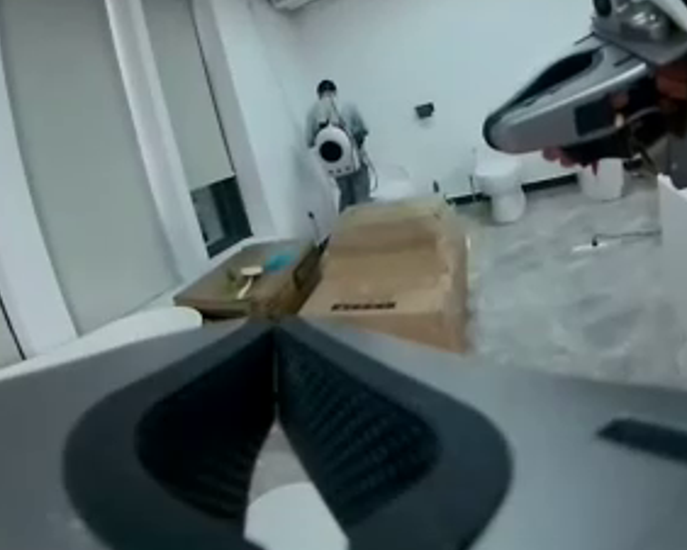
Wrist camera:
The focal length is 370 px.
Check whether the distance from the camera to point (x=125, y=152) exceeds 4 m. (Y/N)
N

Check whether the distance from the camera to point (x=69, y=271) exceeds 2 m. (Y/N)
N

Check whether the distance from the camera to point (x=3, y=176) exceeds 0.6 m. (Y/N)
Y

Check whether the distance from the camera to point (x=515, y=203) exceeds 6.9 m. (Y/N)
N

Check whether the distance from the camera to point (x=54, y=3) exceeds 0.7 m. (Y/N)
Y

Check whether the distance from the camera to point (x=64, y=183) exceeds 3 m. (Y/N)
N

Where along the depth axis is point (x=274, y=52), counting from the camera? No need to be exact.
The depth of point (x=274, y=52) is 2.9 m.

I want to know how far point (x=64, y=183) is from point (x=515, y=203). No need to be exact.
The distance from point (x=64, y=183) to point (x=515, y=203) is 3.2 m.

